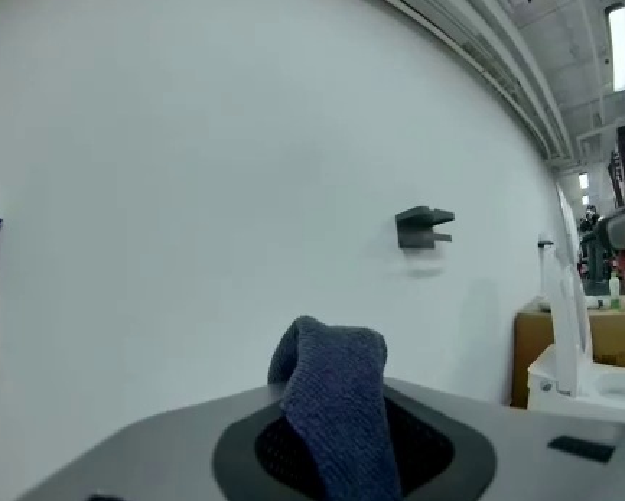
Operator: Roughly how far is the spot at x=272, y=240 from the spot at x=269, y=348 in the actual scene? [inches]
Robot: I'd say 8.5 in.
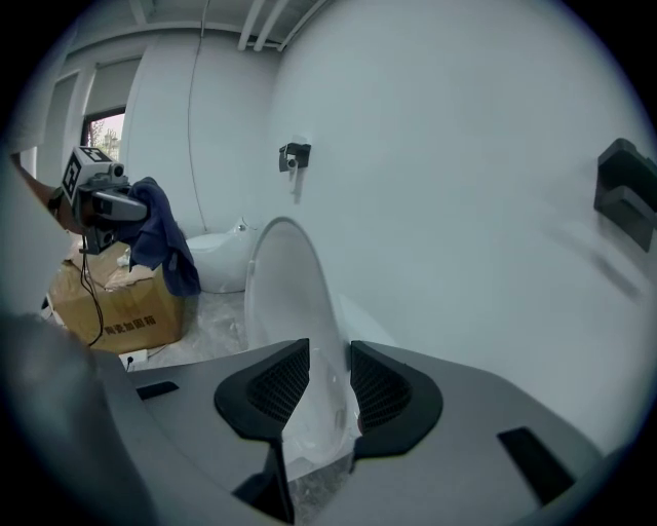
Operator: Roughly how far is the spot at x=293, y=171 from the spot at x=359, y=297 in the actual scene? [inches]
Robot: I'd say 26.9 in.
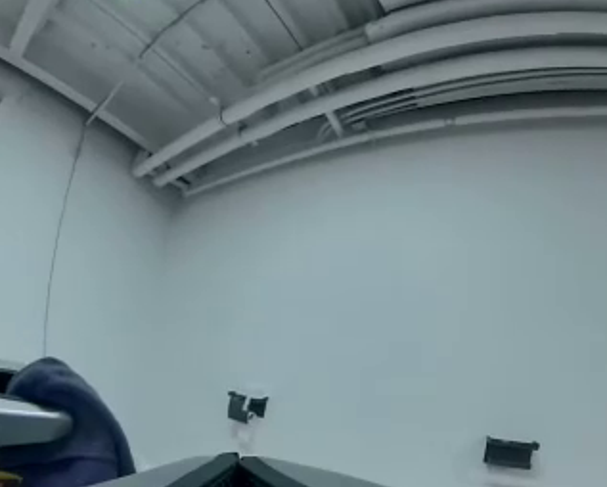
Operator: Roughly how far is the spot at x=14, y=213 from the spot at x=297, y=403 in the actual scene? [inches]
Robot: I'd say 72.2 in.
